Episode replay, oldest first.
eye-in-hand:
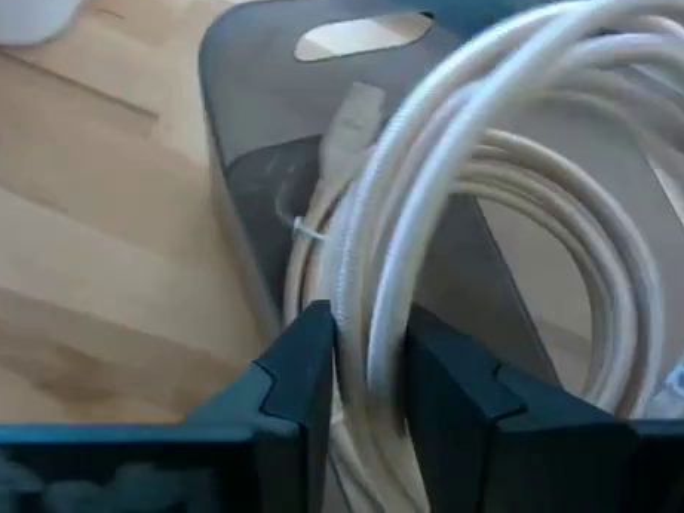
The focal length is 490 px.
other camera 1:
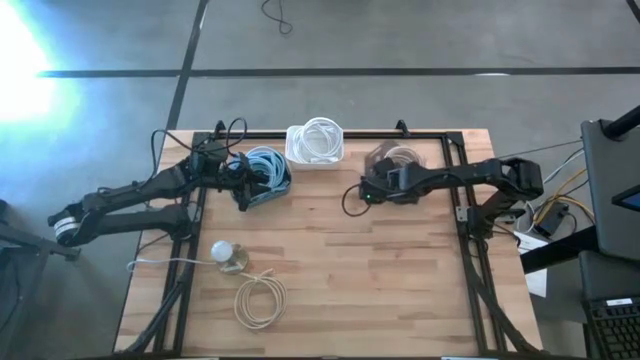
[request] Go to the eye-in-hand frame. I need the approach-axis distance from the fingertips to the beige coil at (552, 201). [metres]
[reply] Close to 0.040 meters.
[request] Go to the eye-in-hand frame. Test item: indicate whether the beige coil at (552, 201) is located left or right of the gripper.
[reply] The answer is right.
